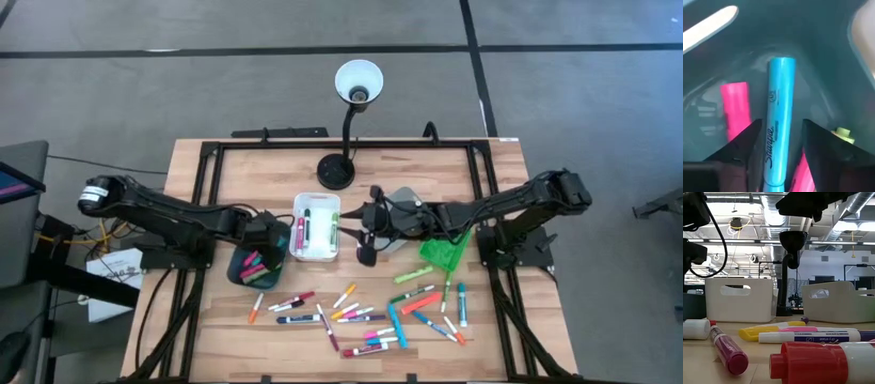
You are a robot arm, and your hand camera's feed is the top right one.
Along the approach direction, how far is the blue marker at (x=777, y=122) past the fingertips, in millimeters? 18mm
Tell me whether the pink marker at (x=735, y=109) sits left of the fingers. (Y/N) Y
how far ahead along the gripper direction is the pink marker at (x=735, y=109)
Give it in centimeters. 2.0cm
